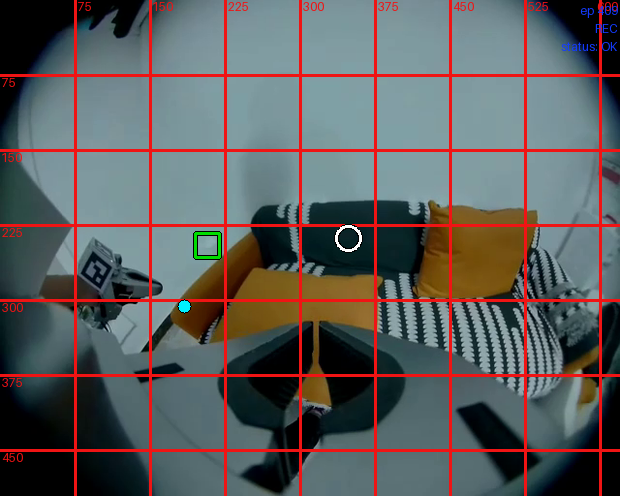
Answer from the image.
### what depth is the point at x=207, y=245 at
107 centimetres

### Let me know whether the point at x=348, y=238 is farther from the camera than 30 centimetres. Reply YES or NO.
YES

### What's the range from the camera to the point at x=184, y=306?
42 centimetres

